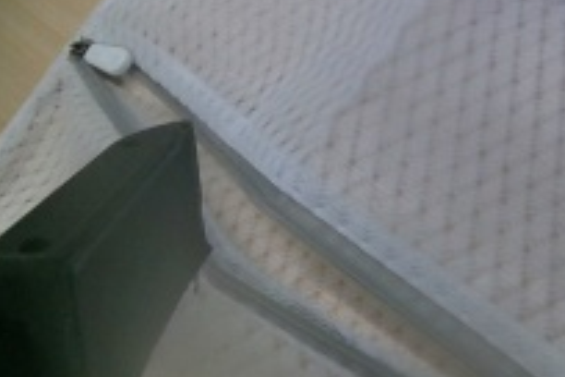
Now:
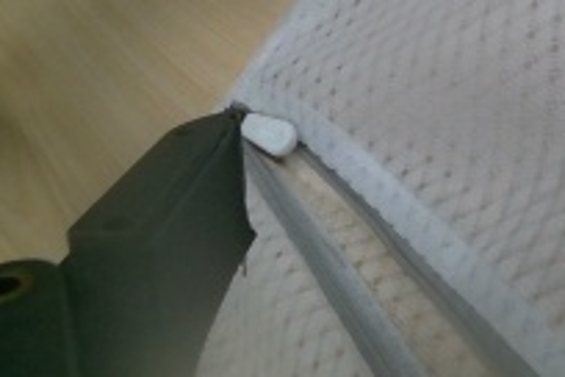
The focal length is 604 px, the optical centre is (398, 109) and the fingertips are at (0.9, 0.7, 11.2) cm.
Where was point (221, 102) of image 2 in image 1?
[72, 39]
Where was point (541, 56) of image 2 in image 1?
out of view
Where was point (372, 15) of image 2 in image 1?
out of view
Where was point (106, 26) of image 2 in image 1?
out of view
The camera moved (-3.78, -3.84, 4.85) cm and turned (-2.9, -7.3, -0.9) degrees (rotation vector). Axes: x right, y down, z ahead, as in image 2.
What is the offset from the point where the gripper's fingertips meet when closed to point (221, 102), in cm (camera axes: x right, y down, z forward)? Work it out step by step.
In image 1: (72, 39)
Lens distortion: small
With the camera's turn undone = (72, 39) rotated by (2.9, 7.3, 0.9) degrees = (165, 8)
Disparity in y = 8 - 102 = -94 px
Pixels from centre = 8 - 109 = -101 px
Depth = (focal length × move down - pixels from centre × move ahead) / disparity = (604 × (-3.84) - (-101) × 4.85) / (-94) = (-2319.36 - (-489.85)) / (-94) = -1829.51 / (-94) = 19.5 cm
Right of the camera = (x - centre x) × depth / focal length = (221 - 398) × 19.5 / 604 = -5.7 cm
Down from the camera = (y - centre y) × depth / focal length = (102 - 109) × 19.5 / 604 = -0.2 cm
Offset = (right, down, depth) - fingertips = (-5.7, -0.2, 19.5) - (0.9, 0.7, 11.2) = (-6.6, -0.9, 8.3) cm
Between the fingers? no
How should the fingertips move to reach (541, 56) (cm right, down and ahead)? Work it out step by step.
In image 1: out of view, so can't triangulate
Depth by eye ≈ 15.3 cm
Right of the camera = (x - centre x) × depth / focal length = (541 - 398) × 15.3 / 604 = 3.6 cm
Down from the camera = (y - centre y) × depth / focal length = (56 - 109) × 15.3 / 604 = -1.3 cm
Offset = (right, down, depth) - fingertips = (3.6, -1.3, 15.3) - (0.9, 0.7, 11.2) = (2.7, -2.0, 4.1) cm
Between the fingers? no
